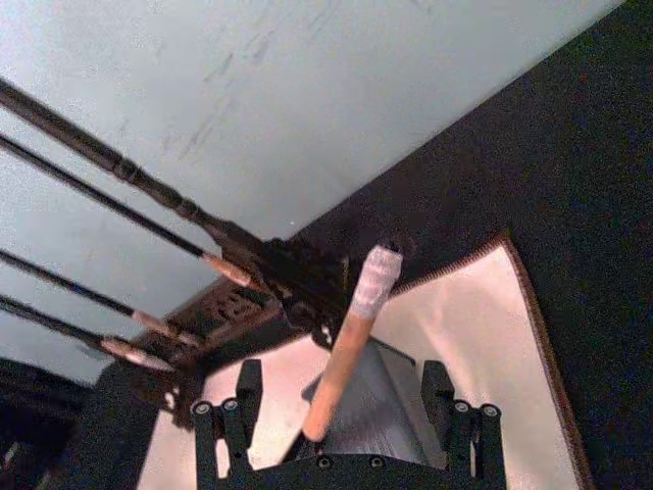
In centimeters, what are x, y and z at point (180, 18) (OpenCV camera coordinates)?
(-11.6, -18.1, 31.9)

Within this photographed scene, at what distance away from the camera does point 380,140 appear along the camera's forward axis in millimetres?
394

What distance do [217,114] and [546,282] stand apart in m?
0.31

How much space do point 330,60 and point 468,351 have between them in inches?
9.98

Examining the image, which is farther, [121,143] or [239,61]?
[121,143]

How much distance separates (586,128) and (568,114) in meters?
0.02

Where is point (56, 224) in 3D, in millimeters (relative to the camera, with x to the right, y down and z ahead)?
(-355, -28, 528)

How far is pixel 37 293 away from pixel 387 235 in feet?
2.08

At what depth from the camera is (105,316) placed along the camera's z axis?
71.9 cm

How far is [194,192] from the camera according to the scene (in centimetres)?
46.6

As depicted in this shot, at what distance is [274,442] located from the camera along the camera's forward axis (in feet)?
1.09

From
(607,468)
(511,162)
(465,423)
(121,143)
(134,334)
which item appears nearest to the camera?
(465,423)

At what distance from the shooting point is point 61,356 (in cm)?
88.2

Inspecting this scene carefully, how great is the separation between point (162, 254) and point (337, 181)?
28.3cm

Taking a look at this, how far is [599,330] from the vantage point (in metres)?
0.19

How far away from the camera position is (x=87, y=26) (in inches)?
12.92

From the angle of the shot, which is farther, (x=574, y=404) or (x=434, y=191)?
(x=434, y=191)

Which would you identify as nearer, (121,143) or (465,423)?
(465,423)

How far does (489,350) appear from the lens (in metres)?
0.23

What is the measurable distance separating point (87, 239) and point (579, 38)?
59.2 centimetres

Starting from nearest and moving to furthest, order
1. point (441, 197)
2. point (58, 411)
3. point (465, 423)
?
point (465, 423) → point (441, 197) → point (58, 411)

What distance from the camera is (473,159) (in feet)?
1.05

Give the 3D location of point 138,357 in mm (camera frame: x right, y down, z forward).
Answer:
(-187, 113, 402)
